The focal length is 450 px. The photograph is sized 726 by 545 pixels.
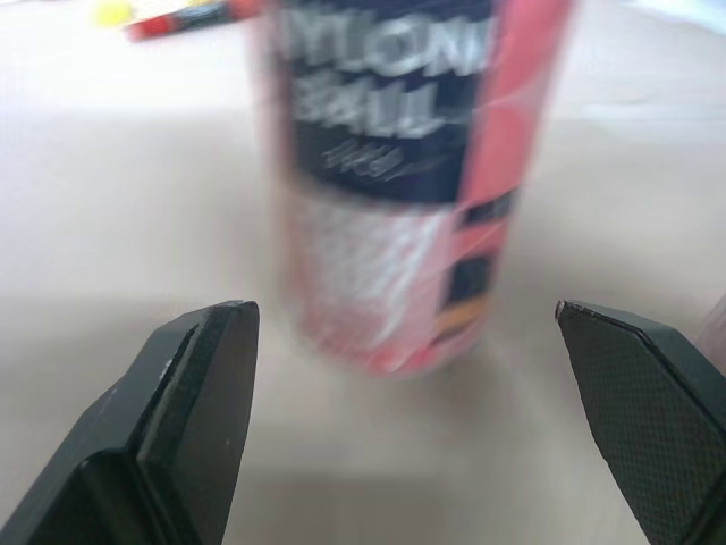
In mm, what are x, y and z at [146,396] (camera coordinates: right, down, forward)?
(-30, 17, 61)

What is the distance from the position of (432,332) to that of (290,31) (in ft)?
0.238

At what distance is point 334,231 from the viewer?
0.097 meters

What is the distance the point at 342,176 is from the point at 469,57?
1.23 inches

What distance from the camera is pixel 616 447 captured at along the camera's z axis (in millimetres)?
80

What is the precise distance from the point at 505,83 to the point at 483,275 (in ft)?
0.148

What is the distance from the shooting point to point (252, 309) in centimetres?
9.1

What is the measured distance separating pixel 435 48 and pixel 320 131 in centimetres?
2.6

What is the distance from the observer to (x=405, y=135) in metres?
0.081

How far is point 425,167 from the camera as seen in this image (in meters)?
0.085

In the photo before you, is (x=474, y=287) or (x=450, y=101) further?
(x=474, y=287)

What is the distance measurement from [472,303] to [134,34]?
44.4cm

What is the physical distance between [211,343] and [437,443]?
0.057 meters

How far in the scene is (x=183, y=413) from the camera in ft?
0.201

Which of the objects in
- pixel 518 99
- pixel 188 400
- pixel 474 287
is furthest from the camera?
pixel 474 287

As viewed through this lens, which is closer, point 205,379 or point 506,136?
point 205,379

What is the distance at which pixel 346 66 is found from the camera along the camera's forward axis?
0.249 ft

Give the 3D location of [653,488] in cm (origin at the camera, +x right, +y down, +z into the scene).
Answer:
(4.6, 3.4, 7.0)

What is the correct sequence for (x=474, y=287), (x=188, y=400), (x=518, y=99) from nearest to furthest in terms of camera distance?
(x=188, y=400), (x=518, y=99), (x=474, y=287)

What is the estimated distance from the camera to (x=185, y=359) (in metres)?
0.067

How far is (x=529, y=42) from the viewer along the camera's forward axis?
7.7 centimetres

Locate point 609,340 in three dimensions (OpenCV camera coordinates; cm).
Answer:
(4.5, 1.2, 8.1)
